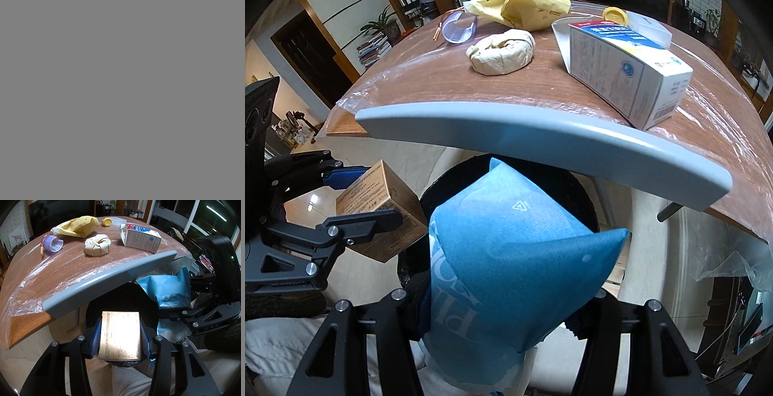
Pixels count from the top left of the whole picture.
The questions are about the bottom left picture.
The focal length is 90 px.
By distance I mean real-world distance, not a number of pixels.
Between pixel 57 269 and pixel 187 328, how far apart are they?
246mm

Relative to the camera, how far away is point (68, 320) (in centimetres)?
80.6

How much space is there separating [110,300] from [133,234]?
0.183 meters

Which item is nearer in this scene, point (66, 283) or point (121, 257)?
point (66, 283)

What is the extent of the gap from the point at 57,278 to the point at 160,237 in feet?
0.702

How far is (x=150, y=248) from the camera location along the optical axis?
18.3 cm

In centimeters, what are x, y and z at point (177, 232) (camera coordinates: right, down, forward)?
(115.7, -130.5, 121.0)

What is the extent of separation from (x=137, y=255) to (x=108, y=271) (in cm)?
9.4

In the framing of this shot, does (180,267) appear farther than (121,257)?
Yes

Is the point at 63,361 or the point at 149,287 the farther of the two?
the point at 149,287

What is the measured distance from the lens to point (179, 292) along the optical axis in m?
0.116

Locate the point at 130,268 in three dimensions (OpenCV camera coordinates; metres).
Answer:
(0.016, -0.043, 0.129)

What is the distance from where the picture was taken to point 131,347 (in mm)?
87

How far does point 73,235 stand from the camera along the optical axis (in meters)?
0.170

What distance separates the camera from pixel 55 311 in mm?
94

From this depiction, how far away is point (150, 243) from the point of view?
172 mm

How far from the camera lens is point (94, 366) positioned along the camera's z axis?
1.093 feet
